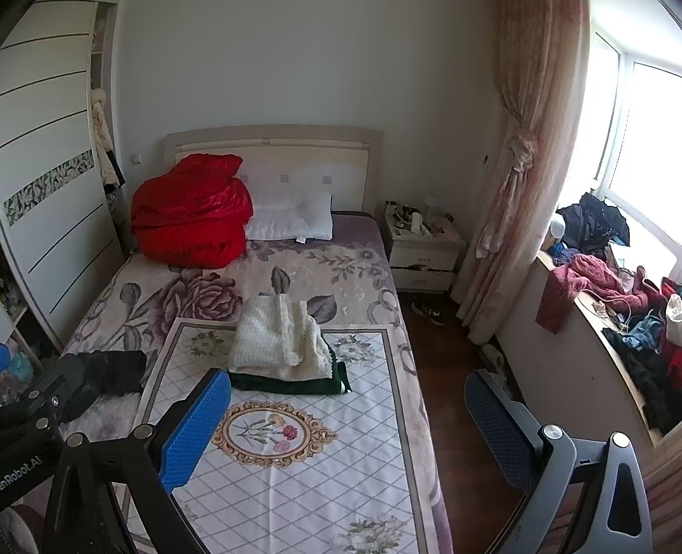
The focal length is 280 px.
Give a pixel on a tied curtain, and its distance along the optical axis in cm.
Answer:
[510,185], 126.6 cm

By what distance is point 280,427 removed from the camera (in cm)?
81.0

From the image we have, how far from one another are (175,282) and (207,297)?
0.265 meters

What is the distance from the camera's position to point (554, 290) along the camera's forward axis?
1141 millimetres

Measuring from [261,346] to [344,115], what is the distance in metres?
1.592

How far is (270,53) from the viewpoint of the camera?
55.88 inches

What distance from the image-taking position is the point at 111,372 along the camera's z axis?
79.5 centimetres

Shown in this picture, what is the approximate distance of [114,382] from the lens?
76.6cm

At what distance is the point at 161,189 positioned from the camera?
4.274 feet

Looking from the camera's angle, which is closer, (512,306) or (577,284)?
(577,284)

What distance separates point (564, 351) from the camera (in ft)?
3.534

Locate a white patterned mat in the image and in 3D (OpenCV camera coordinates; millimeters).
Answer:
(303, 474), at (-113, 578, 685)

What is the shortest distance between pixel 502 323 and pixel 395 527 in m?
1.544

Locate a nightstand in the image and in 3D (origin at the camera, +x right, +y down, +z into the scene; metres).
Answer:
[423,249], at (0.578, -0.196, 1.947)

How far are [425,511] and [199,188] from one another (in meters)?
1.734

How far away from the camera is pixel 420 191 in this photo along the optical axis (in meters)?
2.077

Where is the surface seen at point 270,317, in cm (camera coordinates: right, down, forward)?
(-25.0, 14.2, 97.7)

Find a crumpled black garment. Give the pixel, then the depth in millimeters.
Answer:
(115, 371), 805 millimeters

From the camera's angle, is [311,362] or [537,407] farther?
[537,407]

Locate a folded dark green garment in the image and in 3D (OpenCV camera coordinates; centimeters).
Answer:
(294, 385), at (-15.8, 36.4, 90.5)

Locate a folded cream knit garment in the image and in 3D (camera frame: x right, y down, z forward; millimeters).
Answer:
[278,343], at (-204, 216, 894)

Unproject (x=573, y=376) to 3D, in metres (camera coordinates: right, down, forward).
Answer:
(1.140, 0.467, 0.974)
